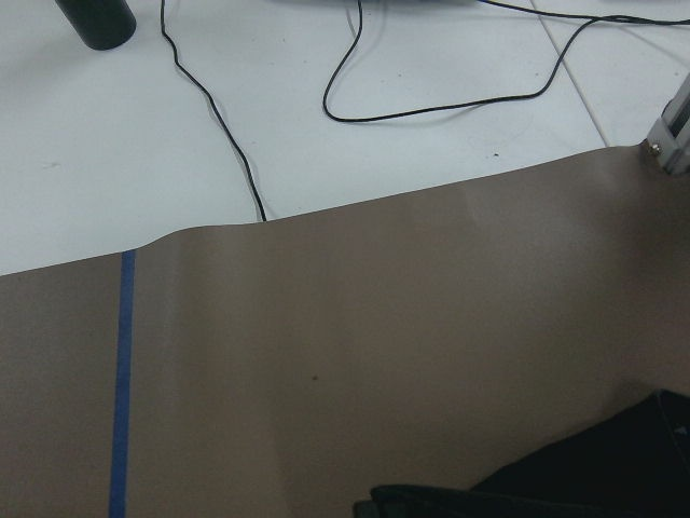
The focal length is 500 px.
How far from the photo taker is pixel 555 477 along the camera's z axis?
10.13 inches

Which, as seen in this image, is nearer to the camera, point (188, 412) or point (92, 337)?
point (188, 412)

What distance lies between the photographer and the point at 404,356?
300mm

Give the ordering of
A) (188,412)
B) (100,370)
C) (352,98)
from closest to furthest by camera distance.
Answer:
(188,412) → (100,370) → (352,98)

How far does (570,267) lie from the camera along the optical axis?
1.019 ft

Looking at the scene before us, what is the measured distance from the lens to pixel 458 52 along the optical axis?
55.0cm

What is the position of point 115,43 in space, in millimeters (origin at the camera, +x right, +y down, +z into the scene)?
(-286, -272, 624)

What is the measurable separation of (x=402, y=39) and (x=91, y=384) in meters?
0.473

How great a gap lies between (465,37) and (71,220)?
464 millimetres

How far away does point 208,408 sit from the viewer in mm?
301

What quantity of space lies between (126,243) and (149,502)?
278 millimetres

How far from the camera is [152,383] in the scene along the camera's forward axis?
0.313 meters

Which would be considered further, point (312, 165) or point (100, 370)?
point (312, 165)

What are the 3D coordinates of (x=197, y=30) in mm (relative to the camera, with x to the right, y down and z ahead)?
(-183, -287, 621)

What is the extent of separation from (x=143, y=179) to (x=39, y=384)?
26.0cm

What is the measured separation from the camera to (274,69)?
22.59 inches

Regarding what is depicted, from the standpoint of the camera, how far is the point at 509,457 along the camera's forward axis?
268 mm

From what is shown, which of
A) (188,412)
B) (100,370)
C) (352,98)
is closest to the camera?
(188,412)

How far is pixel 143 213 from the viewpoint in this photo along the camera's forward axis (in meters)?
0.503

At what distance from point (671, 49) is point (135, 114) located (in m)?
0.578

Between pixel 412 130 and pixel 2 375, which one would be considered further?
pixel 412 130

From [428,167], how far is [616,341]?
254mm

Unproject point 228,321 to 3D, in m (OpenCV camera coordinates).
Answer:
(-0.076, 0.038, 0.325)
